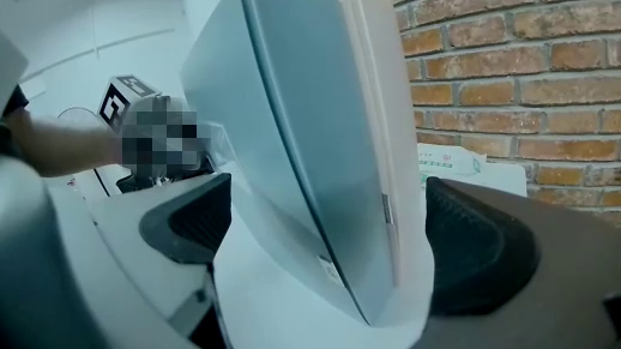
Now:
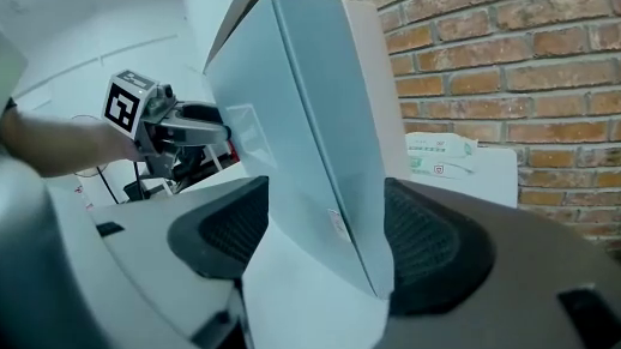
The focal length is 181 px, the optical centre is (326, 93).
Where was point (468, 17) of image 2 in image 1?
[482, 22]
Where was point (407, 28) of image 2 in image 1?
[415, 31]
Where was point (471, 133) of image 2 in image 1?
[479, 147]
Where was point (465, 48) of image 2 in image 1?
[478, 56]
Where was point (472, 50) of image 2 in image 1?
[486, 59]
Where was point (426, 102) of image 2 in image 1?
[432, 112]
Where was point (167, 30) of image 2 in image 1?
[164, 24]
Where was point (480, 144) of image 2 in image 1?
[488, 159]
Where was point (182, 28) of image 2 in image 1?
[180, 22]
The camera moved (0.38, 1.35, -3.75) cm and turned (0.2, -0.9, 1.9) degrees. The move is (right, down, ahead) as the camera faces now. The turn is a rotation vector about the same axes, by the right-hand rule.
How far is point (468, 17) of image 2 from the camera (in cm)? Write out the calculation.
In image 1: (482, 22)
Lens distortion: too large to triangulate
Depth by eye ≈ 29.1 cm
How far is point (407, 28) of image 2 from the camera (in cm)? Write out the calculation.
In image 1: (415, 31)
Lens distortion: too large to triangulate
Depth by eye ≈ 39.4 cm
